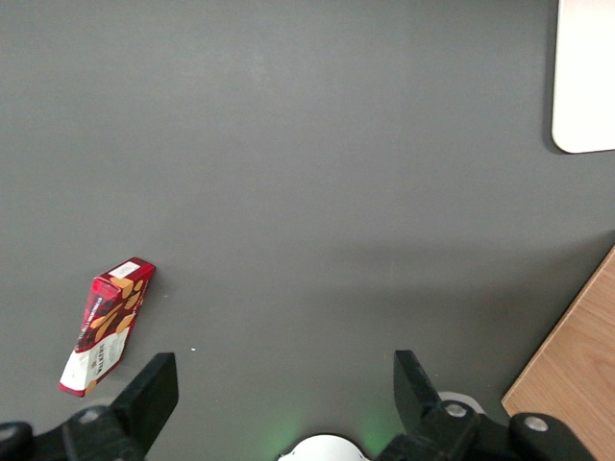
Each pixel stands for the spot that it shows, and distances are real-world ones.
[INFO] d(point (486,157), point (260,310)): 432 mm
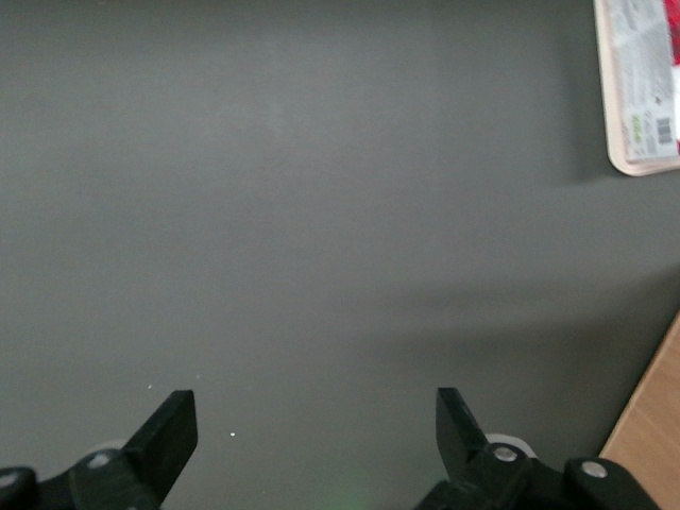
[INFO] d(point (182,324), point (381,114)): 421 mm
